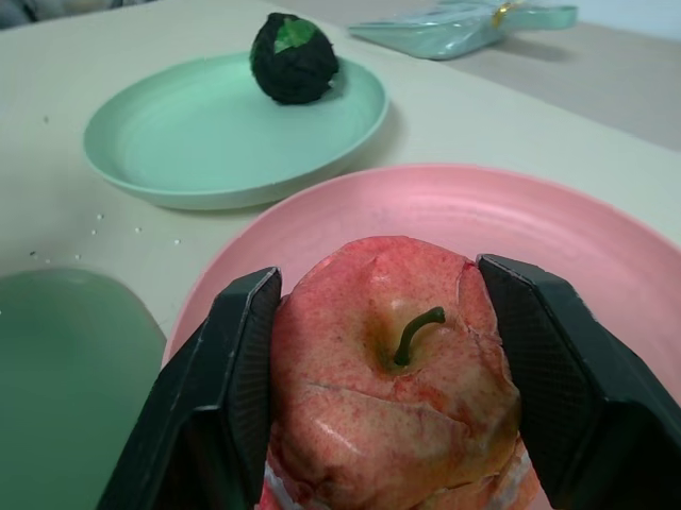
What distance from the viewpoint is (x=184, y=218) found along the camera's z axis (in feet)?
0.773

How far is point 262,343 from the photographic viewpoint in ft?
0.260

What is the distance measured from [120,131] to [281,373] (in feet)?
0.900

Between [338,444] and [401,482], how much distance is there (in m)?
0.012

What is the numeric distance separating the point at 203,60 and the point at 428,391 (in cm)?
34.3

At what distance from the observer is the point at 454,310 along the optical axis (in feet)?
0.303

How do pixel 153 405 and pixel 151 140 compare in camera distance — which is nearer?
pixel 153 405

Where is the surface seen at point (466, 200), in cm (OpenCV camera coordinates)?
(6.8, -2.8, 21.6)

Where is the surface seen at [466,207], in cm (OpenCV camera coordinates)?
(6.7, -2.4, 21.4)

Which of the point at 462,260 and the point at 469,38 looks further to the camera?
the point at 469,38

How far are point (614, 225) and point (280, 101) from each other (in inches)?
9.27

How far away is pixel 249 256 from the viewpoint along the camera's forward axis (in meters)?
0.184

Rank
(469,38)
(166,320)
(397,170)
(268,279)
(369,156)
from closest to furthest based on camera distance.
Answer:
(268,279)
(166,320)
(397,170)
(369,156)
(469,38)

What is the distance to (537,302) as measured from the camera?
73 mm

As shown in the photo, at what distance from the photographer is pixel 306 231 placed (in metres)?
0.203

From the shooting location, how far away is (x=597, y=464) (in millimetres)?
61

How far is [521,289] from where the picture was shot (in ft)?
0.258

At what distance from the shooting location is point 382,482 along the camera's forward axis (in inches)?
2.63

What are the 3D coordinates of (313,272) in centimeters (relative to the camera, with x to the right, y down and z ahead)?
(-0.5, 0.4, 10.3)

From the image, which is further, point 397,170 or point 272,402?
point 397,170

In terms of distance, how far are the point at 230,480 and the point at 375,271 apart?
5.6 cm

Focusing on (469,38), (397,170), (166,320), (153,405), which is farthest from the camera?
(469,38)

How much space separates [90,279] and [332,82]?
22.0 cm
